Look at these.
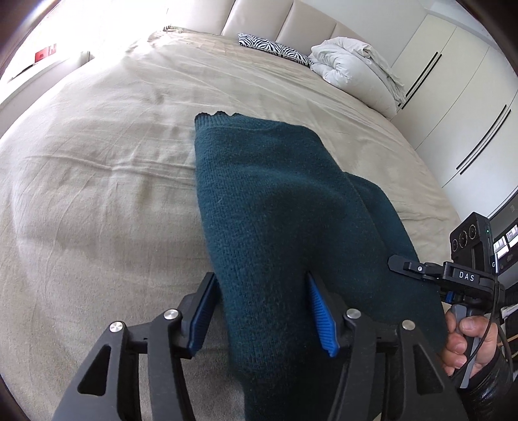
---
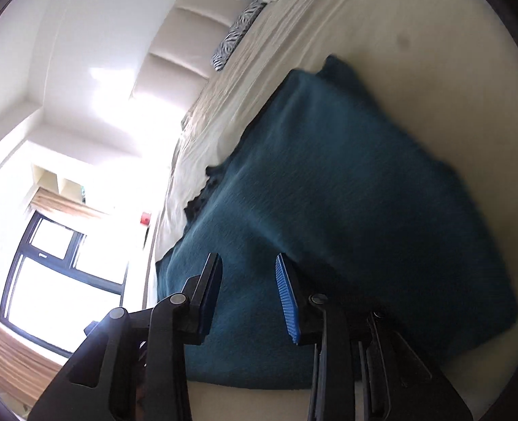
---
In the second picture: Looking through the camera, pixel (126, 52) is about 111.5 cm away.
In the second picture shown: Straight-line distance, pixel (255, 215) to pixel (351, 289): 9.6 cm.
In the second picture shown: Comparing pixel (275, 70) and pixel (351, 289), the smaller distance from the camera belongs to pixel (351, 289).
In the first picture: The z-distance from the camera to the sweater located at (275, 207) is 11.7 cm.
